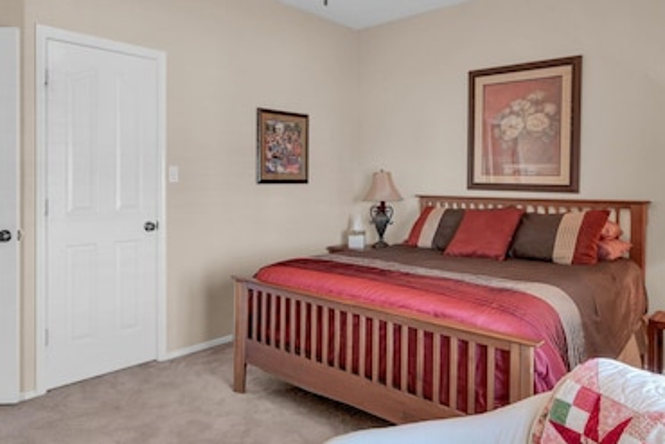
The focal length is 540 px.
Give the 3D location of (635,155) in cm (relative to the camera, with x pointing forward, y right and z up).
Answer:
(356, 191, 44)

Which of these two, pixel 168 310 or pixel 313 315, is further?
pixel 168 310

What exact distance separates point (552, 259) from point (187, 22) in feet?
9.16

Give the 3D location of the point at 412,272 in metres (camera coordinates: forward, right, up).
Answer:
(2.94, 0.42, -0.26)

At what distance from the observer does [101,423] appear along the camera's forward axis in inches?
103

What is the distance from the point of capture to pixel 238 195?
3986 mm

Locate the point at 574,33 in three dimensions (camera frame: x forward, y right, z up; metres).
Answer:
(3.73, 1.64, 1.30)

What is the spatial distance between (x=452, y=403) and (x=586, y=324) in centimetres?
78

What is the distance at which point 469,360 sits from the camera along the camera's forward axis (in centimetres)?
217

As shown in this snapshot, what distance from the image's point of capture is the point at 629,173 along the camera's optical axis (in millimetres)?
3593

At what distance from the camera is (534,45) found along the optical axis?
154 inches

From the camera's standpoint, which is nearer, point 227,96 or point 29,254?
point 29,254

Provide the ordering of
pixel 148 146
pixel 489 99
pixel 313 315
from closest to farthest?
pixel 313 315
pixel 148 146
pixel 489 99

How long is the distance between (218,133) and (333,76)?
4.66 ft

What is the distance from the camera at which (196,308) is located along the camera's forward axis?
3.74 meters

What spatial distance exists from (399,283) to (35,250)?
198cm

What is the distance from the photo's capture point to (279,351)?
2.89m

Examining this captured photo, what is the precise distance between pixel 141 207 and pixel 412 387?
6.52 feet

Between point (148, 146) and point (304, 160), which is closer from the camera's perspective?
point (148, 146)

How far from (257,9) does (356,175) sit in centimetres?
177

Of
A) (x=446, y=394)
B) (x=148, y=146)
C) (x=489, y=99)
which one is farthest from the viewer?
(x=489, y=99)

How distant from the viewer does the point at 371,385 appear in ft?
8.23

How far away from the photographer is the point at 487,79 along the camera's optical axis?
4127 millimetres
